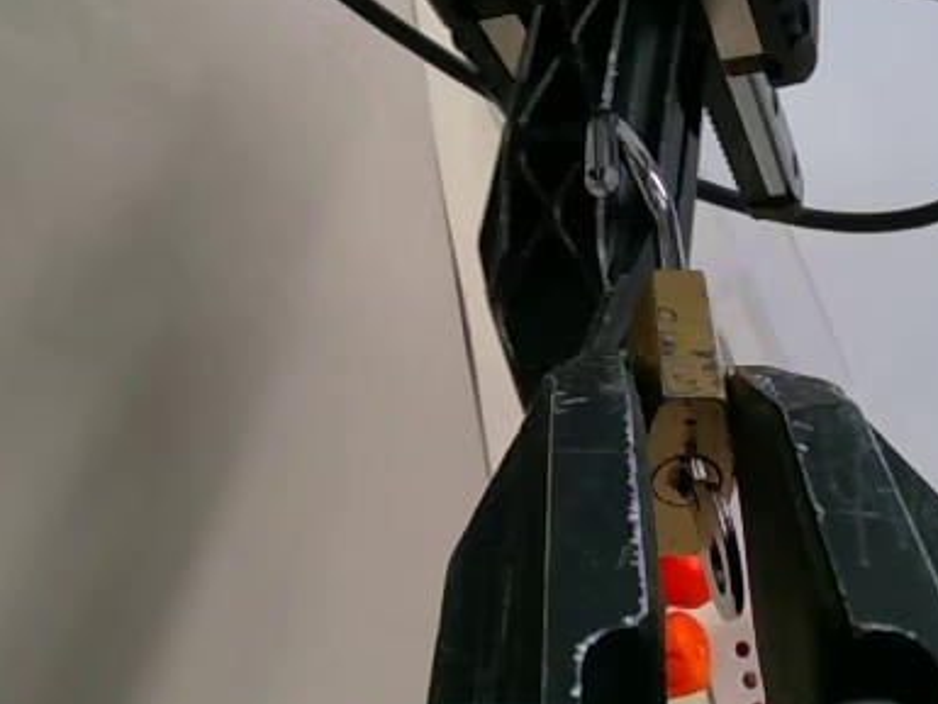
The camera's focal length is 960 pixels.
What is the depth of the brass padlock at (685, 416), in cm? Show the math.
Real size ≈ 3.1 cm
Edges: (663, 270), (705, 549)
Apparent size = sqrt((705 - 663)^2 + (549 - 270)^2) = 282 px
Distance = focal length * real size / apparent size = 960 * 3.1 / 282 = 10.6 cm
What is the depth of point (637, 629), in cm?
6.1
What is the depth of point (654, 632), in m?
0.062
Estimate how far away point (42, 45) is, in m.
0.229
